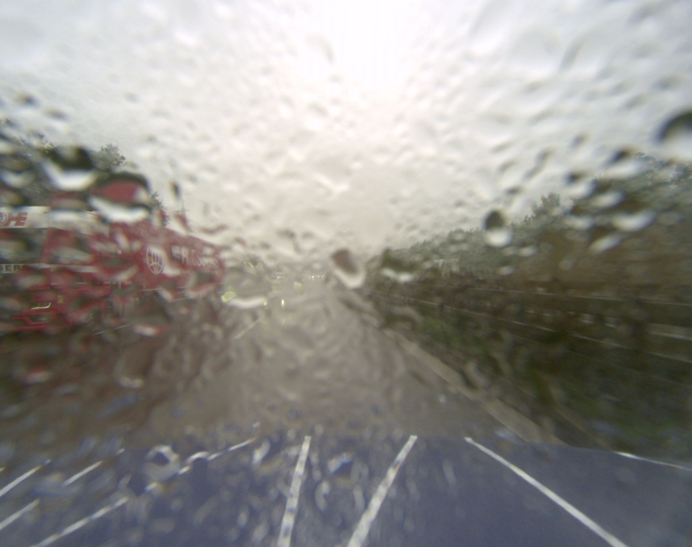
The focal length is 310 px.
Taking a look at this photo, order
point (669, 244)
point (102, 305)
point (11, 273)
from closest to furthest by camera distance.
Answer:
point (669, 244)
point (11, 273)
point (102, 305)

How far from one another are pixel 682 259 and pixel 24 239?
13184mm

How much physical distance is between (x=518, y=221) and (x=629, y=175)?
26109 millimetres

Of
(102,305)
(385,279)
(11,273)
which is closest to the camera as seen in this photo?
(11,273)

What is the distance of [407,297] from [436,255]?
70604 millimetres

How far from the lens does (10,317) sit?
724cm

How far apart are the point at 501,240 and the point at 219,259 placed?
46.3 metres

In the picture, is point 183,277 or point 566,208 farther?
point 566,208

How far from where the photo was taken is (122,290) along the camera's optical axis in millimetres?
10305

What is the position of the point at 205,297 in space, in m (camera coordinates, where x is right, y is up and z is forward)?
(-8.79, -1.48, 18.33)

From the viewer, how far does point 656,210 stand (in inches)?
1190

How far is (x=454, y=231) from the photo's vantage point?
261 feet

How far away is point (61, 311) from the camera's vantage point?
773 cm

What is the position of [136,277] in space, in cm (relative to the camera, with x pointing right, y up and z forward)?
(-818, -16, 1116)

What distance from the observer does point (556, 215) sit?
44449mm

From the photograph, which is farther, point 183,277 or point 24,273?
point 183,277

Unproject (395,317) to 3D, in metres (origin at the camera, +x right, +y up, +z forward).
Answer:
(1.37, -1.33, 9.51)

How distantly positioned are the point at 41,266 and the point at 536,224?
180ft

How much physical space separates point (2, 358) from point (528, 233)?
172 ft

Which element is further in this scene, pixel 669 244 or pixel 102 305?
pixel 102 305

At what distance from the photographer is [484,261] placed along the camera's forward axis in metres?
53.1

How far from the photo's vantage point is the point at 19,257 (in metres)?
8.44

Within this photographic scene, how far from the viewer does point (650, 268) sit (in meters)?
3.88
